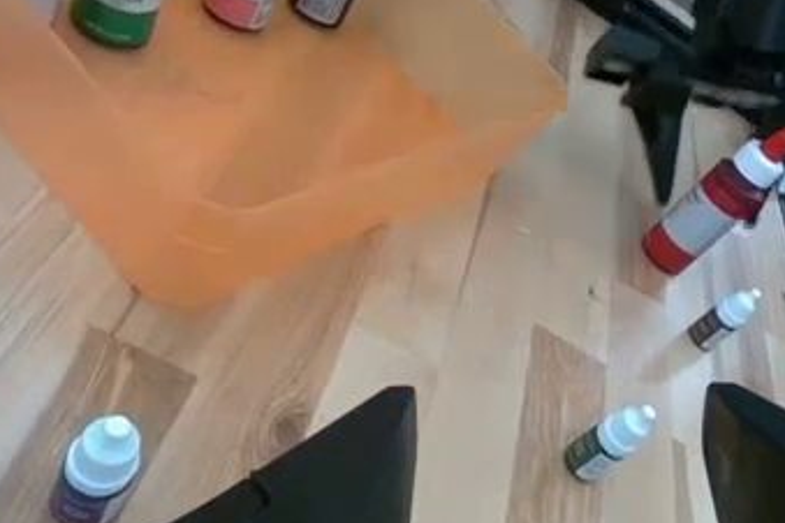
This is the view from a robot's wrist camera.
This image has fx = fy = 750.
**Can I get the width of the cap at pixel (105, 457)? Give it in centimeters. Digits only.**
1.7

